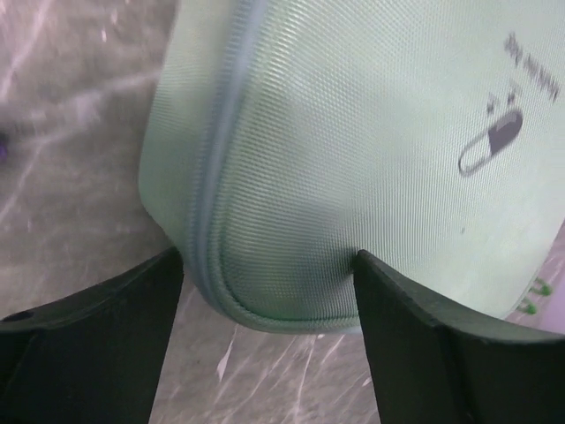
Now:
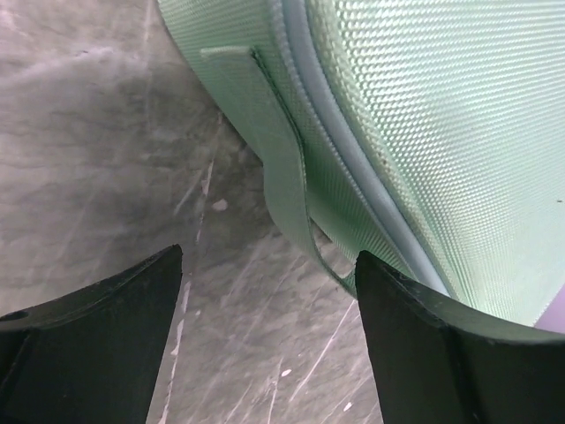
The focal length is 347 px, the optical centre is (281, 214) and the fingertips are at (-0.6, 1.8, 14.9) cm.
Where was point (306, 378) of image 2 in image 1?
[336, 344]
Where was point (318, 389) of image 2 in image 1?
[344, 358]
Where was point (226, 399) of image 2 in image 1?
[275, 348]
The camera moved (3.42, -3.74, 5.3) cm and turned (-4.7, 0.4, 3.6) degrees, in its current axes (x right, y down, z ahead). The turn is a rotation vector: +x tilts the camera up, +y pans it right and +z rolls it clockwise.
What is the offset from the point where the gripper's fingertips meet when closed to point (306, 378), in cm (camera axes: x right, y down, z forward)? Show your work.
Match in image 1: (336, 344)
Lens distortion: small
With the camera's turn undone = (336, 344) rotated by (4.7, -0.4, -3.6) degrees = (339, 309)
Disparity in y = 309 − 378 = -69 px
Pixels from centre = 309 − 214 = 95 px
Depth = (focal length × move down − pixels from centre × move ahead) ÷ disparity = (347 × (-3.74) − 95 × 5.3) ÷ (-69) = (-1297.78 − 503.5) ÷ (-69) = -1801.28 ÷ (-69) = 26.1 cm
Right of the camera ≈ 1.9 cm
Down from the camera ≈ 12.5 cm
From the fingertips = (right, down, depth) − fingertips = (1.9, 12.5, 26.1) − (-0.6, 1.8, 14.9) = (2.5, 10.7, 11.2) cm
If I closed now, would that point be between the fingertips? no
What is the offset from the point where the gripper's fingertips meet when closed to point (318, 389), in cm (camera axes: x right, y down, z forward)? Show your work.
Match in image 1: (344, 358)
Lens distortion: small
With the camera's turn undone = (344, 358) rotated by (4.7, -0.4, -3.6) degrees = (347, 322)
Disparity in y = 322 − 389 = -67 px
Pixels from centre = 322 − 214 = 108 px
Depth = (focal length × move down − pixels from centre × move ahead) ÷ disparity = (347 × (-3.74) − 108 × 5.3) ÷ (-67) = (-1297.78 − 572.4) ÷ (-67) = -1870.18 ÷ (-67) = 27.9 cm
Right of the camera ≈ 3.0 cm
Down from the camera ≈ 14.3 cm
From the fingertips = (right, down, depth) − fingertips = (3.0, 14.3, 27.9) − (-0.6, 1.8, 14.9) = (3.6, 12.5, 13.0) cm
If I closed now, would that point be between the fingertips? no
